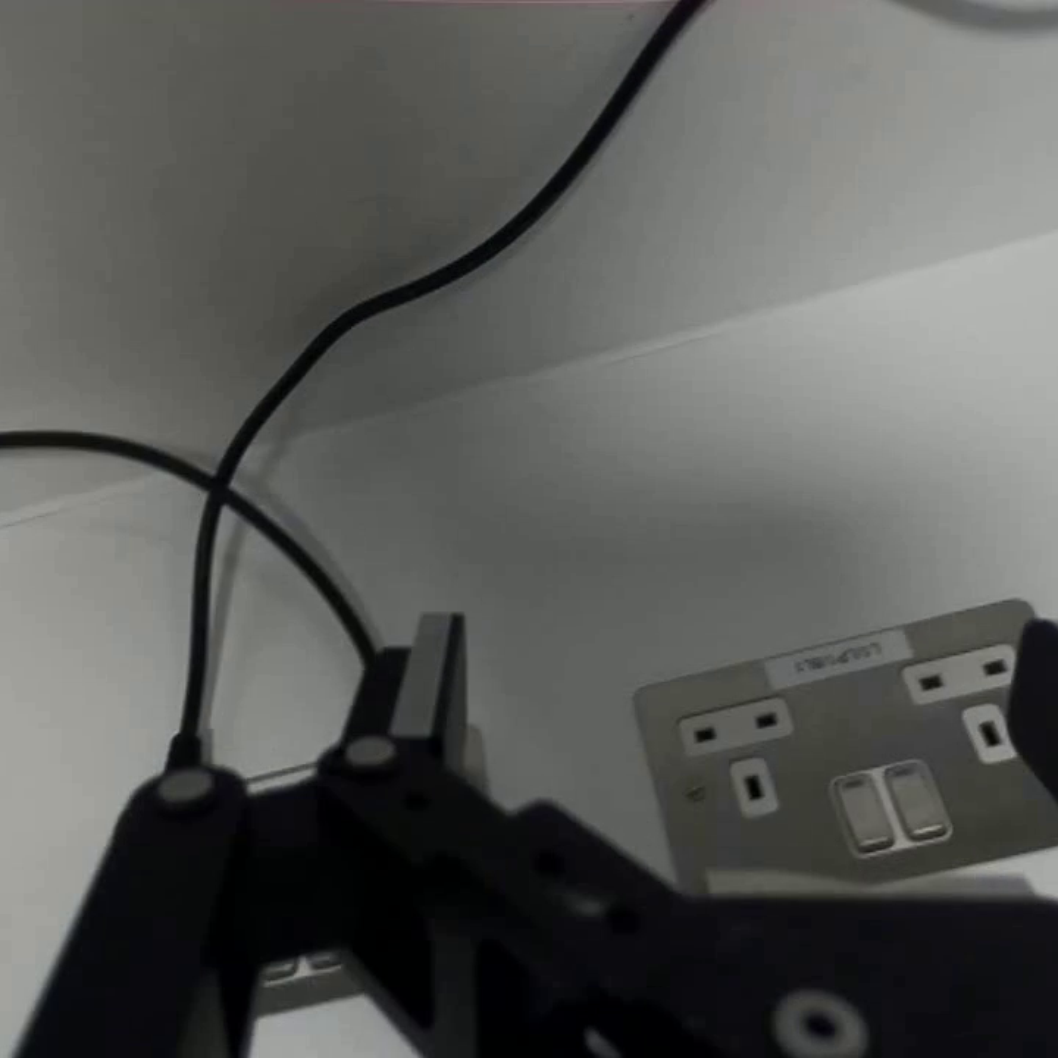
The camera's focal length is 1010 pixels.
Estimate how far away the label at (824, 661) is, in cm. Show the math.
Real size ≈ 5.2 cm
Edges: (768, 675), (908, 642)
Size in pixels = √((908 - 768)² + (675 - 642)²) = 144 px
Depth = focal length · real size / size in pixels = 1010 · 5.2 / 144 = 36.5 cm
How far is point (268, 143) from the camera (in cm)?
35.0
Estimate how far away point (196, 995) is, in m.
0.079
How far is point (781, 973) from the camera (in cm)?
7.6
